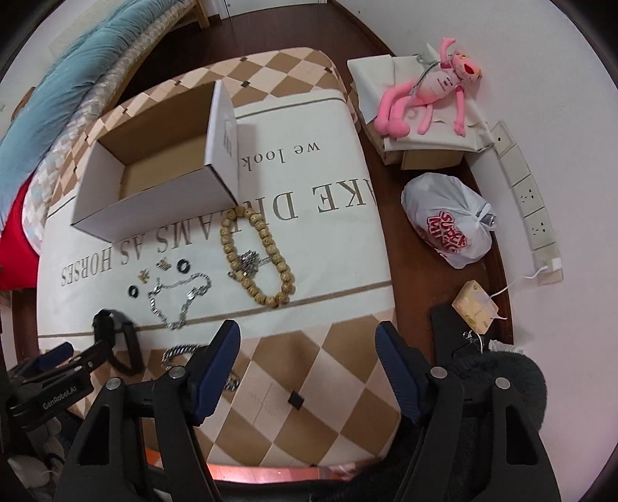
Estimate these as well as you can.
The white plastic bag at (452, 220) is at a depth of 480 mm.
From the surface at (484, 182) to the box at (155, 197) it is 800 mm.
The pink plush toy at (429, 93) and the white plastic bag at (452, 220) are 396 mm apart.
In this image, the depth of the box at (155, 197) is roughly 163 mm.
